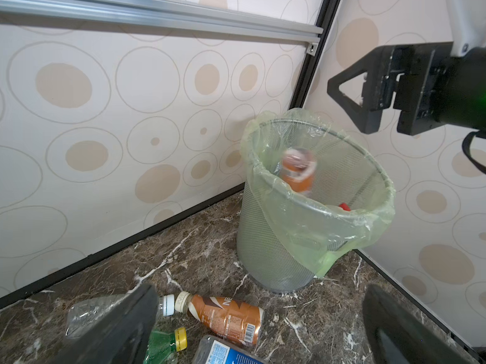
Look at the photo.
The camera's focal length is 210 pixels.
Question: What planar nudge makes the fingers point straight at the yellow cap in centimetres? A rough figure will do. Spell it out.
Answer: Left thirteen centimetres, then down twenty-eight centimetres.

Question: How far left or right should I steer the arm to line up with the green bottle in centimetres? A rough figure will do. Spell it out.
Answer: Left fifteen centimetres.

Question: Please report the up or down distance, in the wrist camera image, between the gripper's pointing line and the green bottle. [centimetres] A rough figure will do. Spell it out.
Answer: Down twenty-eight centimetres.

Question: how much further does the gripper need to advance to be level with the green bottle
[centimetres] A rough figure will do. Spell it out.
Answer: Thirteen centimetres.

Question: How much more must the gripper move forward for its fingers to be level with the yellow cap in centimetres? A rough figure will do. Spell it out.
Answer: Fourteen centimetres.

